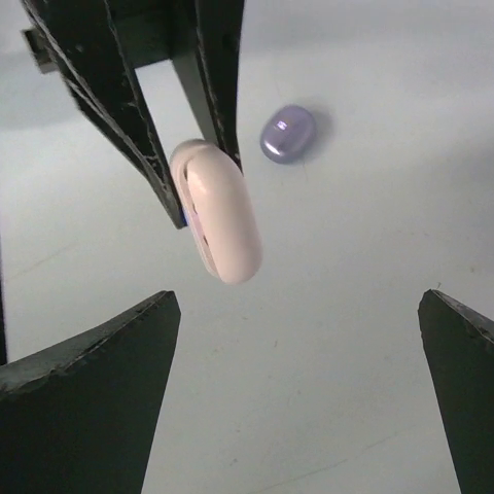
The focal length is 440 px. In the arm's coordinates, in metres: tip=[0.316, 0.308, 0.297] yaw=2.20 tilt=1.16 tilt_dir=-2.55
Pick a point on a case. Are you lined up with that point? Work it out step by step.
Case: pixel (221, 211)
Going straight down, the gripper lands at: (272, 346)
Gap right in the picture ≈ -0.029 m
Gap up in the picture ≈ 0.040 m
Picture right, in the arm's axes = (cos(yaw), sin(yaw)) = (cos(2.20), sin(2.20)) = (-0.589, 0.808)
Picture up, in the arm's axes = (-sin(yaw), cos(yaw)) = (-0.808, -0.589)
Move = gap right × picture right + gap up × picture up = -0.029 × (-0.589, 0.808) + 0.040 × (-0.808, -0.589) = (-0.015, -0.047) m
Goal = tip + move = (0.316, 0.308) + (-0.015, -0.047) = (0.301, 0.261) m
Length of the move = √((-0.015)² + (-0.047)²) = 0.049 m
Lined up (within 0.02 m)? 0.049 ≥ 0.02, so no
